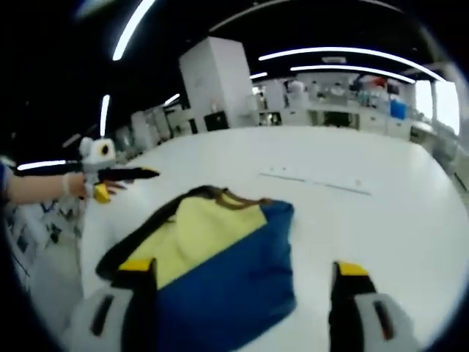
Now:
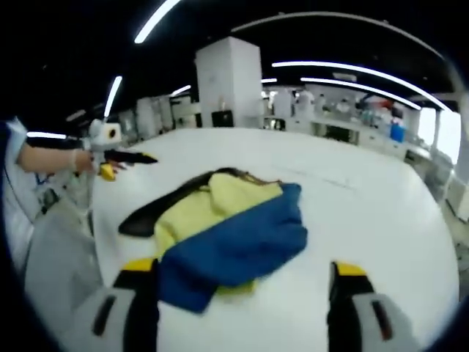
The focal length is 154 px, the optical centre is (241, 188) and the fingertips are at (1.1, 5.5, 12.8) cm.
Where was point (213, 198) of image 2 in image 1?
[177, 237]
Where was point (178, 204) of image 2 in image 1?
[152, 238]
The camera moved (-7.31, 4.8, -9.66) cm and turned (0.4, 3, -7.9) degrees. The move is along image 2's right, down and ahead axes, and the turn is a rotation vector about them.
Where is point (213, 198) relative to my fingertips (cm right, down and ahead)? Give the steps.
Same point in image 1: (177, 237)
Lens distortion: too large to triangulate
Estimated depth ≈ 33.0 cm
Right of the camera = (x - centre x) · depth / focal length = (213 - 241) · 33.0 / 154 = -6.0 cm
Down from the camera = (y - centre y) · depth / focal length = (198 - 188) · 33.0 / 154 = 2.1 cm
From the fingertips = (right, down, depth) - fingertips = (-6.0, 2.1, 33.0) - (1.1, 5.5, 12.8) = (-7.1, -3.4, 20.2) cm
Would the fingertips close on that exact spot? no
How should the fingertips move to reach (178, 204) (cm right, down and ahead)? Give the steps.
Same point in image 1: (152, 238)
Lens distortion: too large to triangulate
Estimated depth ≈ 31.6 cm
Right of the camera ≈ -13.7 cm
Down from the camera ≈ 3.6 cm
From the fingertips = (right, down, depth) - fingertips = (-13.7, 3.6, 31.6) - (1.1, 5.5, 12.8) = (-14.8, -1.9, 18.8) cm
Would the fingertips close on that exact spot? no
